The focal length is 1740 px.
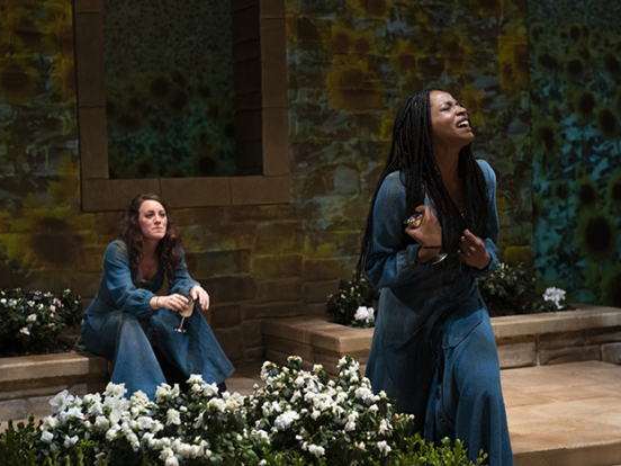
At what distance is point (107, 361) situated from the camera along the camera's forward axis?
38.3ft

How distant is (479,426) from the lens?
6.09 m

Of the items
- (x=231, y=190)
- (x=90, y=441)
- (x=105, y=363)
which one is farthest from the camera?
(x=231, y=190)

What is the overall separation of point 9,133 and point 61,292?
1.28 metres

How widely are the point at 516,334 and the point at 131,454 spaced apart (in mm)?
8110

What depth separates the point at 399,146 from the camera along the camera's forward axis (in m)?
6.69

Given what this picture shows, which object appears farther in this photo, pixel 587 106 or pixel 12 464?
pixel 587 106

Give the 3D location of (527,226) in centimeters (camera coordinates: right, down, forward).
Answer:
(203, -6, 1634)

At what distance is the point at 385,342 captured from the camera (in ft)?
21.8

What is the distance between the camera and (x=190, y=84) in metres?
15.4

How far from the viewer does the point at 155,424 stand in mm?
5506

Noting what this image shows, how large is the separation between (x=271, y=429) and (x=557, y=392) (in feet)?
19.4

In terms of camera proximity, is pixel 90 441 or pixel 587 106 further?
pixel 587 106

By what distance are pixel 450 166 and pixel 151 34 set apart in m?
8.81

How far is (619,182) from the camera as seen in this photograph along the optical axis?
666 inches

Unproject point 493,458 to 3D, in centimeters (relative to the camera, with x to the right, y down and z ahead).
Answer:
(64, 79, 610)

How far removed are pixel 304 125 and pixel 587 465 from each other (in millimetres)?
6537

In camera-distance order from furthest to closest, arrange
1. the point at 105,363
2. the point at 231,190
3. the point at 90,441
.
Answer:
the point at 231,190, the point at 105,363, the point at 90,441

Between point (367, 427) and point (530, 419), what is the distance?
4287mm

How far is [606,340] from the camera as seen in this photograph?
46.1 ft

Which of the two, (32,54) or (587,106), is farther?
(587,106)

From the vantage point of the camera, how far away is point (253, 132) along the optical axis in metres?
14.8

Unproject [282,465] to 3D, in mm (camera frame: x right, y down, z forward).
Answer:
(-85, 713, 5358)
